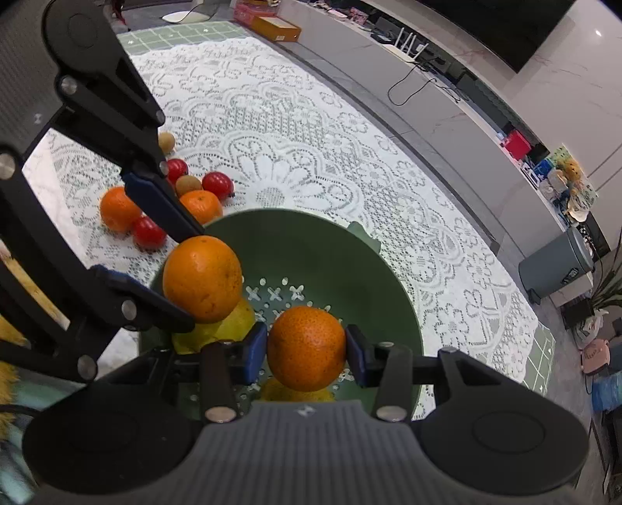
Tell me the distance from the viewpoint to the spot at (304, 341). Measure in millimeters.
The depth is 125 millimeters.
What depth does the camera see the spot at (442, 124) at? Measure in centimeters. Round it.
About 135 centimeters from the camera.
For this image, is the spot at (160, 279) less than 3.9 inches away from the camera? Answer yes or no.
no
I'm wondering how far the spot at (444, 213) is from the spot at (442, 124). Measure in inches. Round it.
That's roughly 49 inches.
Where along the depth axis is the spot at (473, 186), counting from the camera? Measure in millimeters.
Somewhere near 1410 millimeters.
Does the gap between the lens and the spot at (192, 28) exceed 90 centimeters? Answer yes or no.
no
